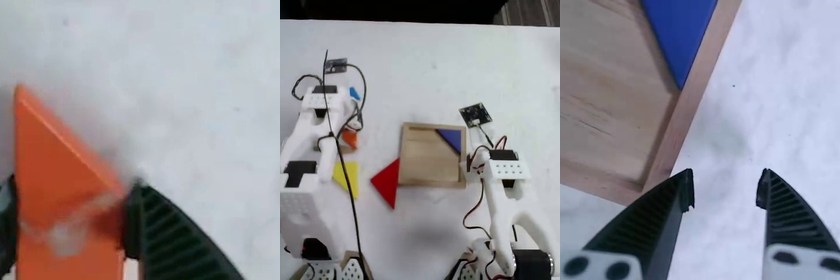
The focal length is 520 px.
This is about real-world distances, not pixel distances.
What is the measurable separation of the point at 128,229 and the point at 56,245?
0.02 m

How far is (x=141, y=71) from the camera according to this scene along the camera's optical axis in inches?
4.61

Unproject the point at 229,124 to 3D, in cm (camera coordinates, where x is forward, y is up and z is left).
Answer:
(12.5, 0.4, -2.0)

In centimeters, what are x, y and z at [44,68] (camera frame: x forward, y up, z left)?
(11.3, 1.6, 2.1)

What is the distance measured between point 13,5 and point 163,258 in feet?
0.19

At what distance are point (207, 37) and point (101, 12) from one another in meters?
0.02

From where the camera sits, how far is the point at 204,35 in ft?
0.38

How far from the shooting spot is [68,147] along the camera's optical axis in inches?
4.26

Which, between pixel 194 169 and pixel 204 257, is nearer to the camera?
pixel 204 257

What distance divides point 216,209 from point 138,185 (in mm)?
24

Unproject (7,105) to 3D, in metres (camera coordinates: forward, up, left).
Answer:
(0.115, 0.008, 0.030)

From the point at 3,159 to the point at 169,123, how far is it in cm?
3.9

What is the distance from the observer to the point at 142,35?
0.11m

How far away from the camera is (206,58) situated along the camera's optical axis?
0.12 metres

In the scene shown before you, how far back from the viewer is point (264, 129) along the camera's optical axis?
127 mm

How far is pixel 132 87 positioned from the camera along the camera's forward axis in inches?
4.65

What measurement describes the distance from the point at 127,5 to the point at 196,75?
2.2cm

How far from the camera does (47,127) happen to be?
4.19 inches

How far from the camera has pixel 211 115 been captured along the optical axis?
0.405 ft

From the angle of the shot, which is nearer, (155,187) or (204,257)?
(204,257)
